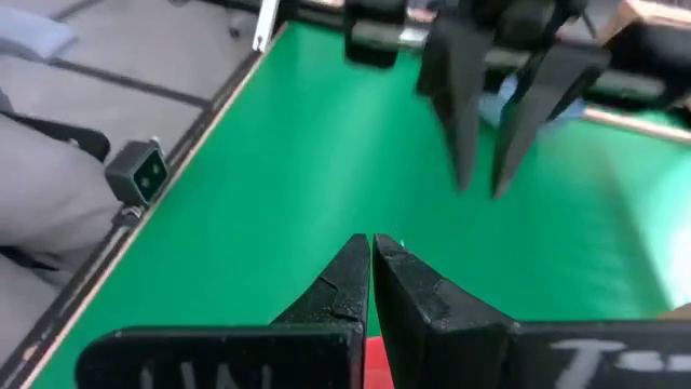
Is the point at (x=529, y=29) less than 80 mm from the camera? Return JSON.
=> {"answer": false}
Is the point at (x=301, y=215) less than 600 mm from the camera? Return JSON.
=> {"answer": true}
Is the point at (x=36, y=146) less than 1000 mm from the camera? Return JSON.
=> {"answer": true}
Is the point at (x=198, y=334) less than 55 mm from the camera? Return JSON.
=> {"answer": true}
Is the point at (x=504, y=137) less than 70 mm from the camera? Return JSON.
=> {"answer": false}
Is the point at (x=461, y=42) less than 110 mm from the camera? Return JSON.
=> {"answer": false}
